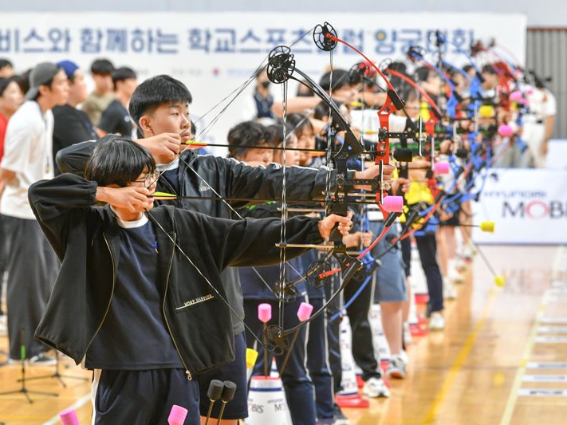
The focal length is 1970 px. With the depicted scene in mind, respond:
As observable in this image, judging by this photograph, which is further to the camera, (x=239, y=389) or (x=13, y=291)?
(x=13, y=291)

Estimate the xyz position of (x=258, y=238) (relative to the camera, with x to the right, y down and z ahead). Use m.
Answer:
(-0.07, 0.07, 5.41)

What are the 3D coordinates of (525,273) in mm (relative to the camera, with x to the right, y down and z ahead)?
(2240, 560, 18164)

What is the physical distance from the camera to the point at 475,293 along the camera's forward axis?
53.8 ft

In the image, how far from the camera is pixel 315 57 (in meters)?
22.2

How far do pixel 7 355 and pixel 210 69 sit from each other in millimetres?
10724

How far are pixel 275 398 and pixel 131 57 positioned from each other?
50.9 ft

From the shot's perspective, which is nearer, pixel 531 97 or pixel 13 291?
pixel 13 291

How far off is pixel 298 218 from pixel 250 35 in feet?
56.6

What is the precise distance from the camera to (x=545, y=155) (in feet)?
76.9

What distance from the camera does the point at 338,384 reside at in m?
9.65

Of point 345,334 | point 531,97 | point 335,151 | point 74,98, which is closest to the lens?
point 335,151

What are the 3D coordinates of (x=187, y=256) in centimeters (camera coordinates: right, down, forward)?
(-26, 12, 538)

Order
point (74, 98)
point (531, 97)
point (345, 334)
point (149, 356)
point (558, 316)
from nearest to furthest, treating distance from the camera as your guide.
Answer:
point (149, 356)
point (345, 334)
point (74, 98)
point (558, 316)
point (531, 97)

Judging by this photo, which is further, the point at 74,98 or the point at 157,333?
the point at 74,98

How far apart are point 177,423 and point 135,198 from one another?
58 cm

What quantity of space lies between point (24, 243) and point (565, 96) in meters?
15.0

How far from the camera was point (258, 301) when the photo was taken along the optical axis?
7.74m

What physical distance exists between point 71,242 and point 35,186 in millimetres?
177

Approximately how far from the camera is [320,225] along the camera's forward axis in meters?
5.27

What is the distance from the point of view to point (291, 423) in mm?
7810

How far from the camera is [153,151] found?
551 centimetres

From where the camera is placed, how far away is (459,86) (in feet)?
45.2
